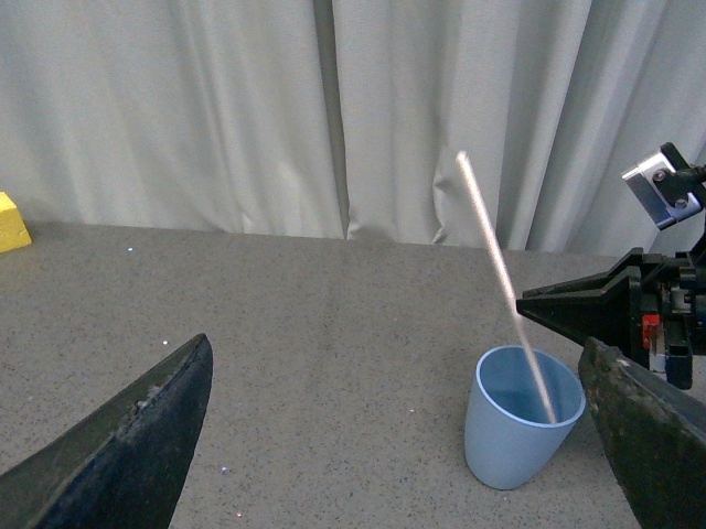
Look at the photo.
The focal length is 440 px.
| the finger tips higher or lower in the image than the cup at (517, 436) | Higher. |
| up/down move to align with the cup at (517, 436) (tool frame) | Down 0.18 m. |
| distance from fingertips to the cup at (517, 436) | 0.25 m. |
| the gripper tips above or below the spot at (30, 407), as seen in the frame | Above. |
